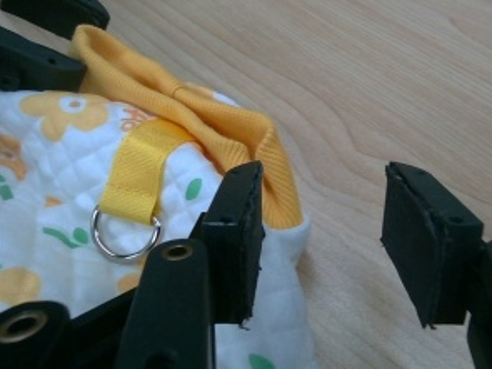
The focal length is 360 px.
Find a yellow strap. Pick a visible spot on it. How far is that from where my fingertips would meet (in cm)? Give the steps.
Where the fingertips would meet: pixel (321, 189), depth ≈ 11.2 cm
Yellow strap: pixel (140, 169), depth ≈ 11.7 cm
Forward = object depth − fingertip depth = 11.7 − 11.2 = 0.5 cm
Right of the fingertips ≈ -5.8 cm
Down from the fingertips ≈ -0.6 cm
Distance = √(forward² + right² + down²) = √(0.5² + (-5.8)² + (-0.6)²) = 5.9 cm
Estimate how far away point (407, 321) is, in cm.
12.9
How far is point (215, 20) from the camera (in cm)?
23.5
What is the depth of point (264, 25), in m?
0.227
